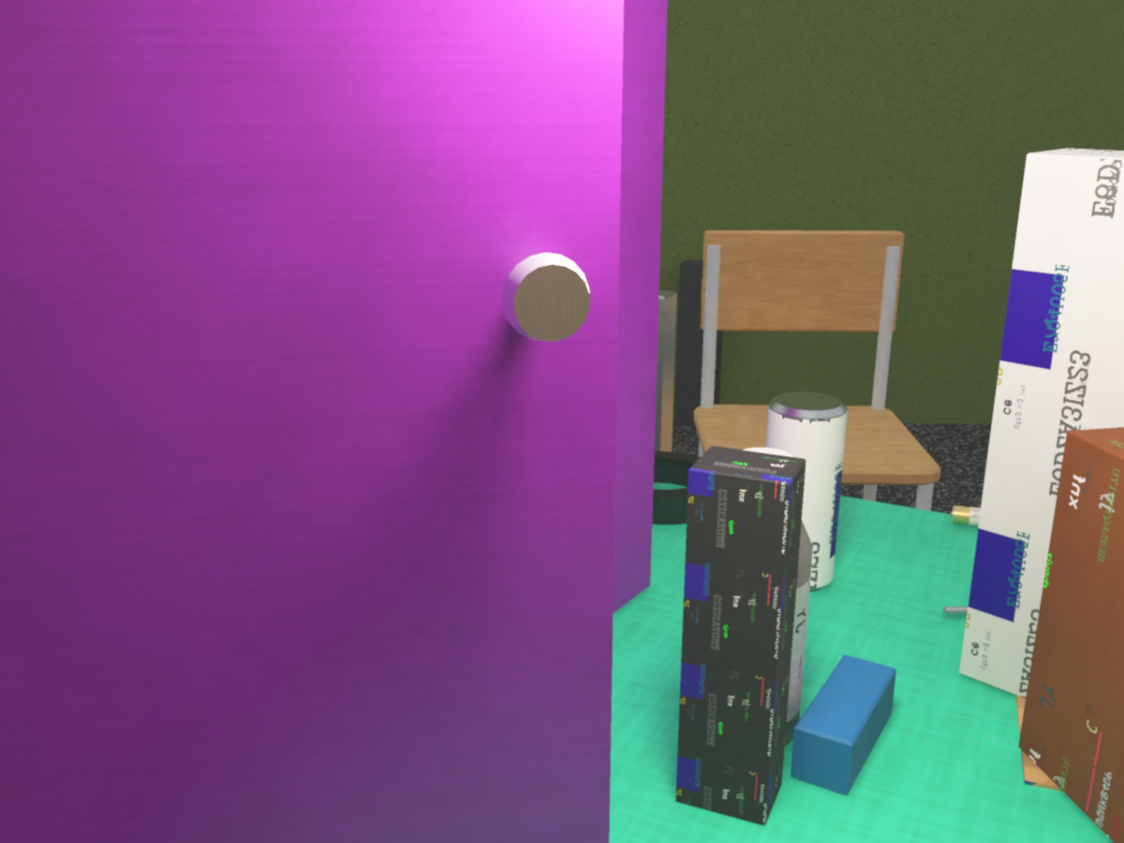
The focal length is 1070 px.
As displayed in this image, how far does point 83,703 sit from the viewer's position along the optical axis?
361mm

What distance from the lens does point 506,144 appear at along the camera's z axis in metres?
0.34

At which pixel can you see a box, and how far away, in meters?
(737,629), 0.495 meters

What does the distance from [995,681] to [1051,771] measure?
3.44 inches

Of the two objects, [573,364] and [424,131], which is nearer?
[424,131]

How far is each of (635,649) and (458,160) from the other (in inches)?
16.54

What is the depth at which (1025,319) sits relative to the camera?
574 millimetres

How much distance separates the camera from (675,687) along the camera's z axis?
63.8 cm

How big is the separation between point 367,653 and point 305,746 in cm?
4.2

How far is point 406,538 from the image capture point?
0.37 metres

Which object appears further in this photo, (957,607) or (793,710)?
(957,607)

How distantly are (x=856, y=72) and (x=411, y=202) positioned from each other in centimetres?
339.3

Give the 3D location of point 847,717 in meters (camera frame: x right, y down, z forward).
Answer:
(0.147, 0.152, 0.553)

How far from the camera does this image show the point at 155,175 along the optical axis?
0.32m

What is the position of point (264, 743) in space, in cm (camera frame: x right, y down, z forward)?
(-10.5, 11.4, 38.1)

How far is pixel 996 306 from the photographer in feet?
11.90

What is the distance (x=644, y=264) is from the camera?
2.205 ft
